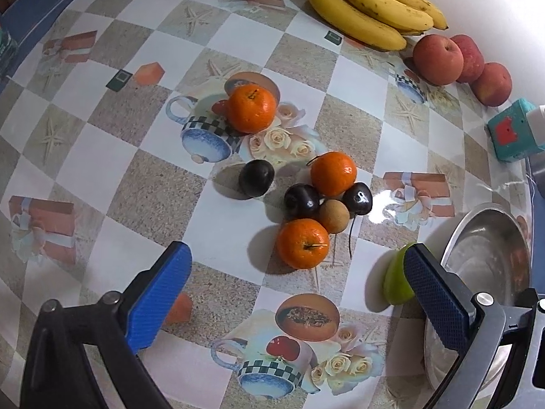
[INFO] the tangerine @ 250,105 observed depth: 18.5 cm
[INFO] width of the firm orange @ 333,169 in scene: 3.6 cm
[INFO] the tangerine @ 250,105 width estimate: 3.9 cm
